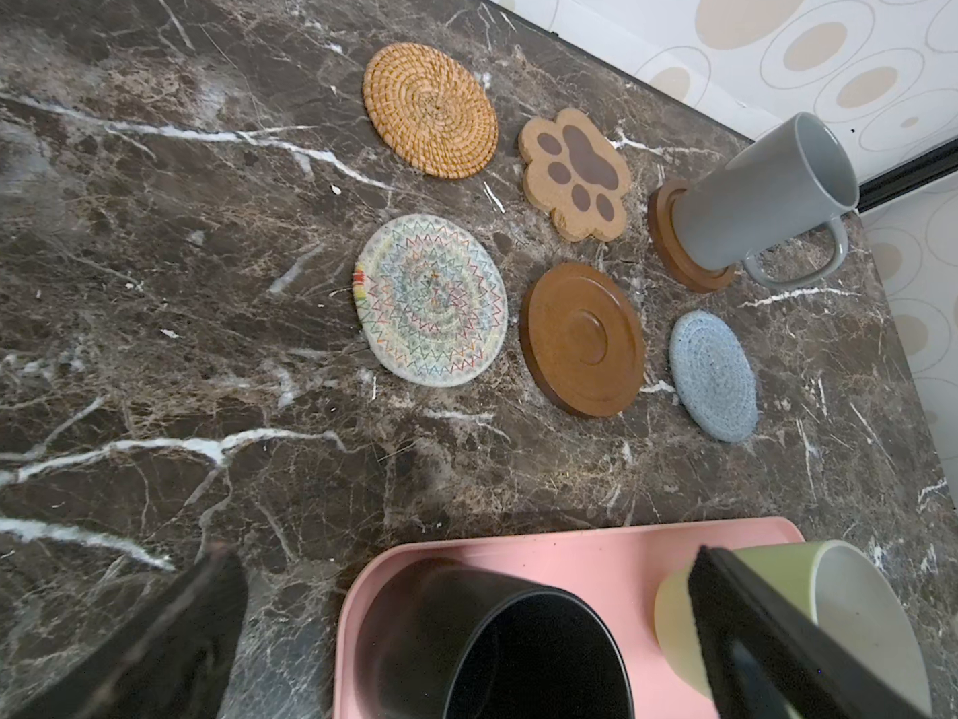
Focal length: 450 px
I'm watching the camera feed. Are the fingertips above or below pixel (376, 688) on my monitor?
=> above
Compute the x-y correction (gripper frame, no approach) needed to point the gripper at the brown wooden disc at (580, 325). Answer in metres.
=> 0.085 metres to the right / 0.067 metres down
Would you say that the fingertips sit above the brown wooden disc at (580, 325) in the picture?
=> no
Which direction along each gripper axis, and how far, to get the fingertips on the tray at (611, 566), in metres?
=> 0.094 metres to the right / 0.177 metres down / 0.132 metres forward
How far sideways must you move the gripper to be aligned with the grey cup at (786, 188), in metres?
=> 0.242 metres to the right
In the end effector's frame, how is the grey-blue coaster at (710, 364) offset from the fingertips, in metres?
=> 0.213 metres to the right / 0.122 metres down / 0.271 metres forward
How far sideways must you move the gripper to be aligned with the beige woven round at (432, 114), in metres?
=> 0.023 metres to the left
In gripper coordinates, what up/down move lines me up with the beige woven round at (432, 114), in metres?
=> 0.064 metres up
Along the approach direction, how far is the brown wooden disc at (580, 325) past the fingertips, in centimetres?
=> 23.6 centimetres
